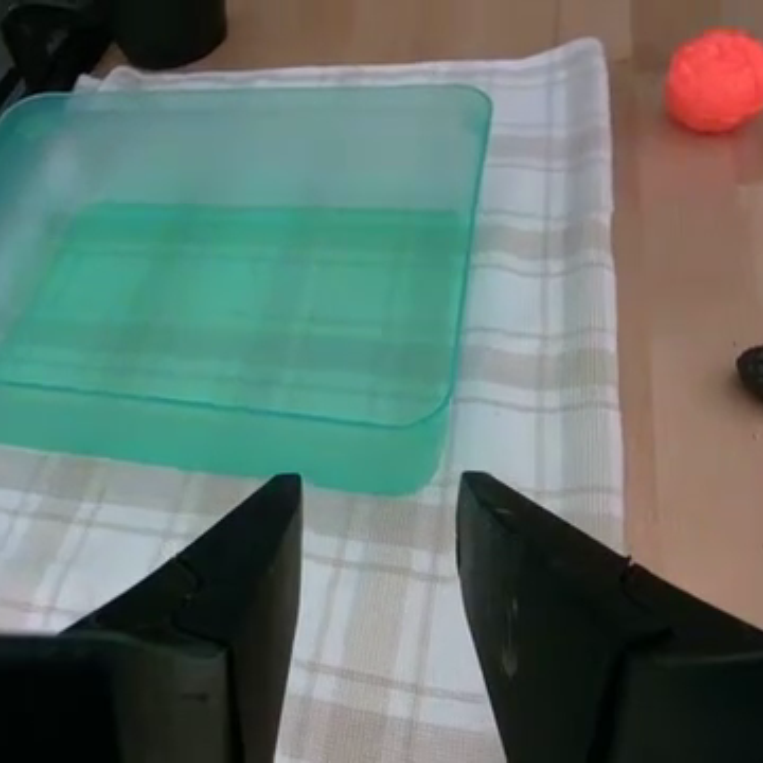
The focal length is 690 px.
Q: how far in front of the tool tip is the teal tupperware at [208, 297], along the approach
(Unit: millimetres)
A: 252 millimetres.
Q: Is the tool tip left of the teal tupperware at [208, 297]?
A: Nope.
